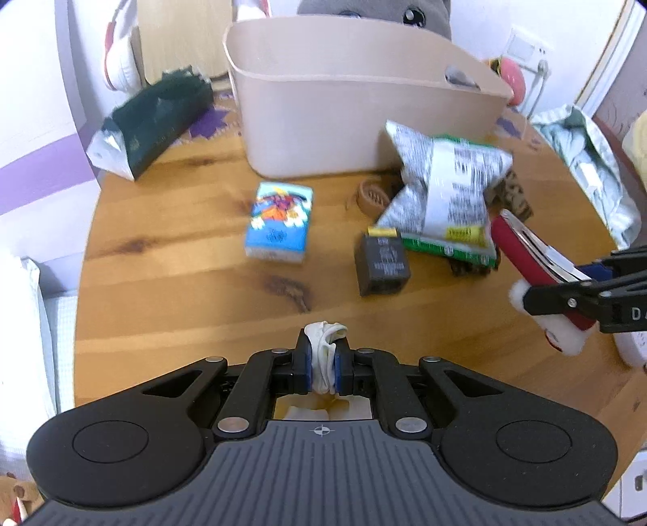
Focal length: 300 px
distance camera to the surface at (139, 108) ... 25.4 centimetres
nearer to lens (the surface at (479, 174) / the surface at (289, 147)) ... the surface at (479, 174)
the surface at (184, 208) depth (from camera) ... 27.0 centimetres
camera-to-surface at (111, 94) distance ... 36.8 centimetres
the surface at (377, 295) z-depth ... 24.3 centimetres
